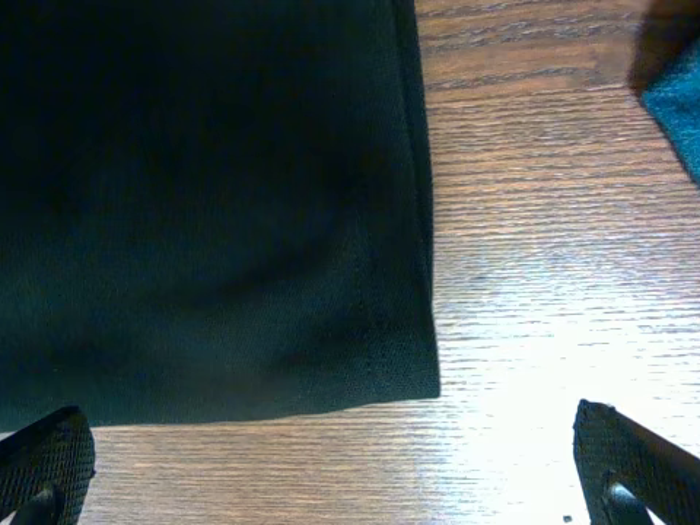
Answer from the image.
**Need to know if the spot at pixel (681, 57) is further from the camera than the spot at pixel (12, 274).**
No.

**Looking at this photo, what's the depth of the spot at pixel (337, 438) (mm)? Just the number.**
160

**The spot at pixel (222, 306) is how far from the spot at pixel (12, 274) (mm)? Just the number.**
70

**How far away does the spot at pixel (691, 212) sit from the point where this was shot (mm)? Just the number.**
142

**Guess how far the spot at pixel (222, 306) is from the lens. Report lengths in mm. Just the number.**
145

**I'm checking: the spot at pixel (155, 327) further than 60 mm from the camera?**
Yes.

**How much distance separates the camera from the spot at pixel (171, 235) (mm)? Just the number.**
142

